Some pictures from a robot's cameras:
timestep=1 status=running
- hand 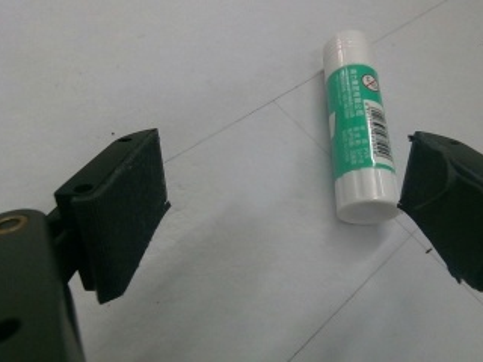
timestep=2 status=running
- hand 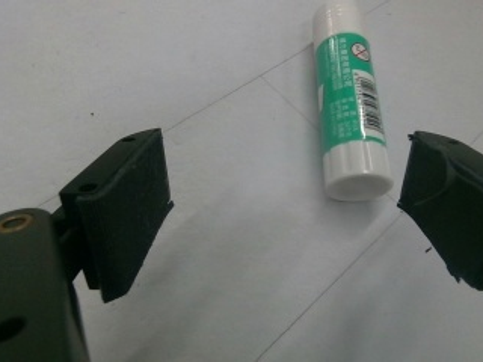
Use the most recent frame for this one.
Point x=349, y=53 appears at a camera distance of 14 centimeters.
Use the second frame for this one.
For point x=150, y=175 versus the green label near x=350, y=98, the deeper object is the green label near x=350, y=98.
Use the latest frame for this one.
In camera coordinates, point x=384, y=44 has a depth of 17 centimeters.
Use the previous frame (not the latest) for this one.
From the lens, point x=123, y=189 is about 8 centimeters away.
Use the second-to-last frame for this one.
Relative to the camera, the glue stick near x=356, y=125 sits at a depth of 13 centimeters.
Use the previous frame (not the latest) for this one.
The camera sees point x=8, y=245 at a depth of 7 centimeters.
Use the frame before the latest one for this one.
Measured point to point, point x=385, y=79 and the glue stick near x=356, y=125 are 7 centimeters apart.
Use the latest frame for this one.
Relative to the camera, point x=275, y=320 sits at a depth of 11 centimeters.
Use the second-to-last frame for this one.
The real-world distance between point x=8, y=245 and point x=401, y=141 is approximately 16 centimeters.
